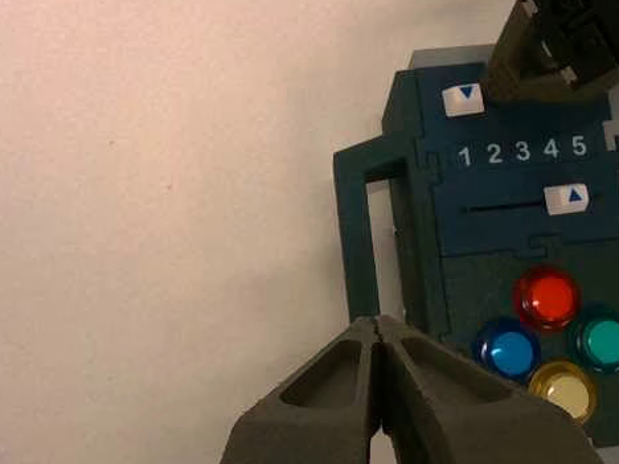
Let me know the depth of the surface at <93, 386>. [metres]

About 0.363 metres.

How far would I have to move to get from the surface at <93, 386> to the top slider at <464, 101> in a straight line? [metres]

Looks like 0.279 metres.

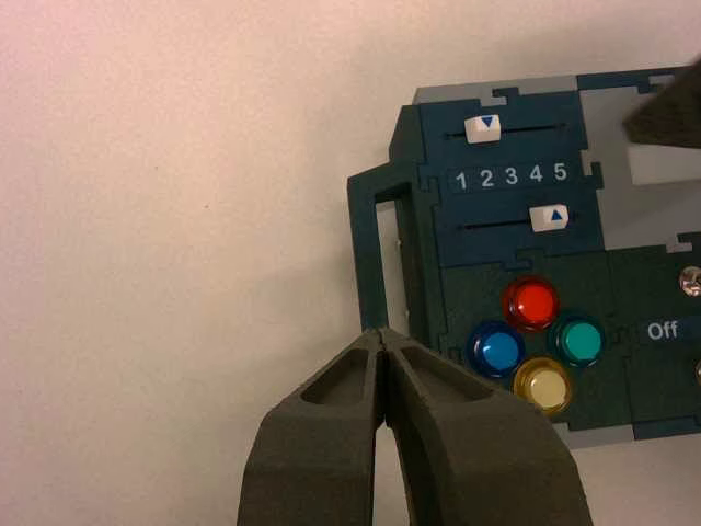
Let me know the depth of the surface at <559, 70>. [metres]

About 0.385 metres.

How far would I have to move to get from the surface at <127, 353> to the top slider at <483, 128> in a straight line? [metres]

Looks like 0.292 metres.

